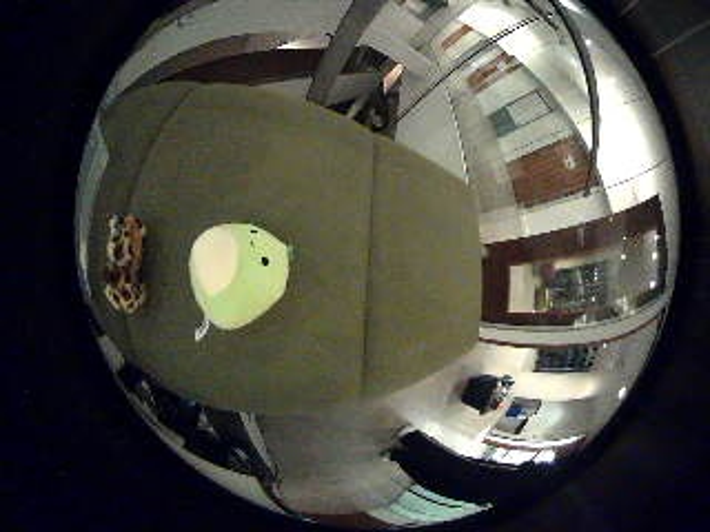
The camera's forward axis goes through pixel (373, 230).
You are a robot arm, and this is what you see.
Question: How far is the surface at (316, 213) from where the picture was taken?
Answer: approx. 31.7 centimetres

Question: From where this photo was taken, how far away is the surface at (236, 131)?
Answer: approx. 25.1 centimetres

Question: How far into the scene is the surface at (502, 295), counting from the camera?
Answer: approx. 117.8 centimetres

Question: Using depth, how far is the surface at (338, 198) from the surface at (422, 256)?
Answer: approx. 27.2 centimetres

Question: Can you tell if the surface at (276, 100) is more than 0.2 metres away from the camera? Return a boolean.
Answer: true

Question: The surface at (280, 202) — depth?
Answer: approx. 28.3 centimetres

